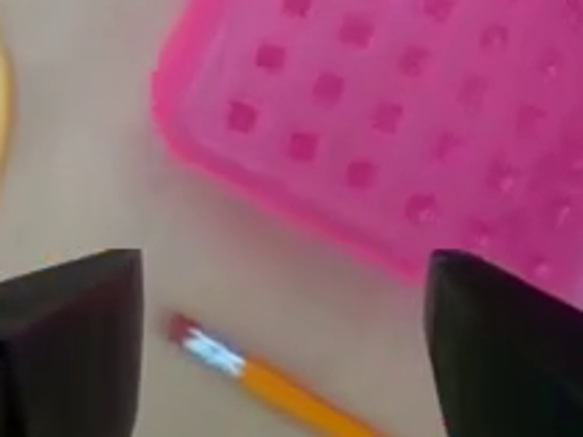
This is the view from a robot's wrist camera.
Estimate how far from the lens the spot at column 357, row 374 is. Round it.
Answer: 23 cm.
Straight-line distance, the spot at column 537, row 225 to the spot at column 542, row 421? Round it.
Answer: 16 cm.
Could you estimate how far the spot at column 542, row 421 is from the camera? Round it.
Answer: 9 cm.
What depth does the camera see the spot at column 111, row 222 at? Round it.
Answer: 22 cm.
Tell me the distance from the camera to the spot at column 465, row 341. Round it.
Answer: 10 cm.
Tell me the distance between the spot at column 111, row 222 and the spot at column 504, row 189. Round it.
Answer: 10 cm.
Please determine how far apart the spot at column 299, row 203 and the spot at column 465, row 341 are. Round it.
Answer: 13 cm.
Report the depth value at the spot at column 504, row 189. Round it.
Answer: 24 cm.
